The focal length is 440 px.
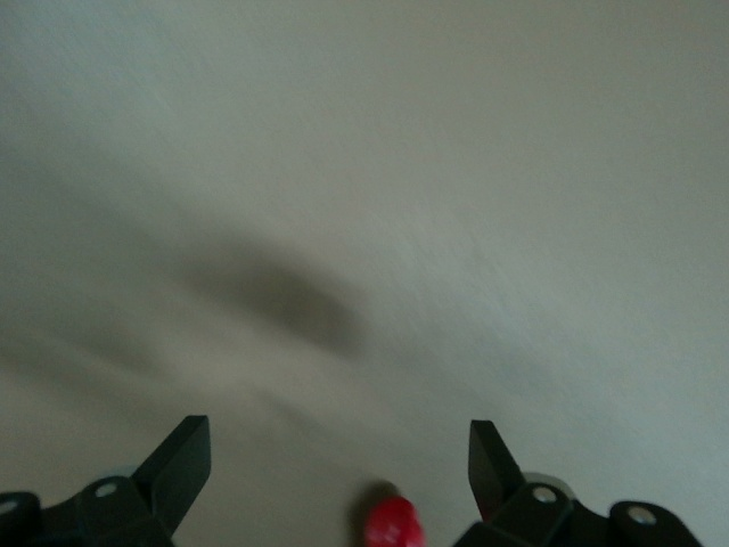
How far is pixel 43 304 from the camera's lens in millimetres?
172

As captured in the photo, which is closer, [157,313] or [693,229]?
[157,313]

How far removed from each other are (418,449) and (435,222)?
113mm

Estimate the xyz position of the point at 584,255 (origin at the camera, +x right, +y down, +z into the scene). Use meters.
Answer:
(0.108, -0.011, 0.218)

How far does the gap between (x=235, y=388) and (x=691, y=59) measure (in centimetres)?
26.2

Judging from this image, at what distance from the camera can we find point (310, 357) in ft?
0.654

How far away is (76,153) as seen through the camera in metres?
0.164

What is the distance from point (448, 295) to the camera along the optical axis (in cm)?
20.7

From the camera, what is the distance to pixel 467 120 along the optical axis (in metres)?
0.192

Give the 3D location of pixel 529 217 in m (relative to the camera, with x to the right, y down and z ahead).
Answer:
(0.076, -0.029, 0.207)

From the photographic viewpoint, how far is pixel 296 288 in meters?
0.192

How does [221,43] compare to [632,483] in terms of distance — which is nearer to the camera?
[221,43]

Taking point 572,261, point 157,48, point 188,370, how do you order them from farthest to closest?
point 572,261, point 188,370, point 157,48

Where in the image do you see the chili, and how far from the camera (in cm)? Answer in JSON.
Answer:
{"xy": [395, 524], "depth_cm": 20.8}

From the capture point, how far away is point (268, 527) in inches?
8.39

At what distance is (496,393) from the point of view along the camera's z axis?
22.4 cm

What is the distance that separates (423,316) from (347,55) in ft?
0.382

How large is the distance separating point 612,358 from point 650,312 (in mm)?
32
